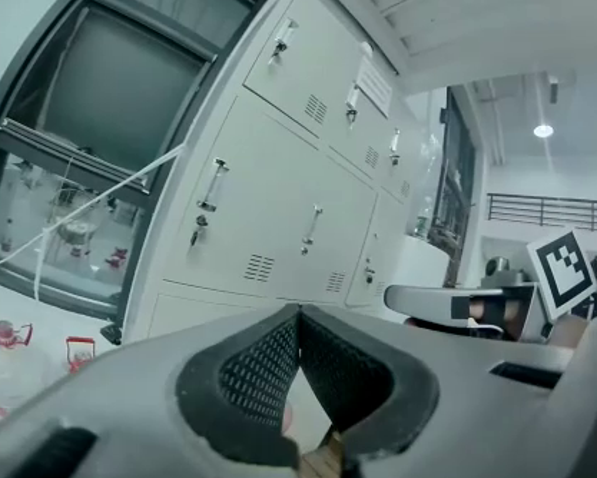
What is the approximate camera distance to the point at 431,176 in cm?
111.8

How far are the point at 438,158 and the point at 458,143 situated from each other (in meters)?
4.114

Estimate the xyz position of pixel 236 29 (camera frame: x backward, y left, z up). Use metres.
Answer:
(-0.971, 0.409, 1.340)

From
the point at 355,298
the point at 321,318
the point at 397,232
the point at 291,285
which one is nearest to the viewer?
the point at 321,318

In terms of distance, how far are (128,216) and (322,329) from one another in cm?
159.9

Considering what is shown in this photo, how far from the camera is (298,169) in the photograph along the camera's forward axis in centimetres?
53.6

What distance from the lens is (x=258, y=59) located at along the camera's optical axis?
0.396m

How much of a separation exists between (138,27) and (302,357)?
1.514 m

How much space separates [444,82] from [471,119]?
13.333 ft

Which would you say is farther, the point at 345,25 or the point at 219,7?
the point at 345,25

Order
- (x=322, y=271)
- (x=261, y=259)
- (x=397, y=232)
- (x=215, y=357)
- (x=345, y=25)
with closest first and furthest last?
(x=215, y=357), (x=261, y=259), (x=322, y=271), (x=397, y=232), (x=345, y=25)

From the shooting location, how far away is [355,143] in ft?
2.122

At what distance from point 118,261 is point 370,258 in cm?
158.1

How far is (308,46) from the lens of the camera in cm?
46.1

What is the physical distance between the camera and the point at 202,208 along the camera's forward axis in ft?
1.368

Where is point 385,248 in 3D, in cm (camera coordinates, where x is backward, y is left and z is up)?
(-86.8, -35.9, -4.5)

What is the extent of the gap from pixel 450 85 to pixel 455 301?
6.794 feet

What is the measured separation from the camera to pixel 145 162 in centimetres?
94.8

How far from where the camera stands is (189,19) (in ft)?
2.666

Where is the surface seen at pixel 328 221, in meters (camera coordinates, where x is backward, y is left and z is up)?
(-0.638, -0.089, 0.052)

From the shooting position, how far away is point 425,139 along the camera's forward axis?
1.011 m

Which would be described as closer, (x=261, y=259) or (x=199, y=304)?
(x=199, y=304)
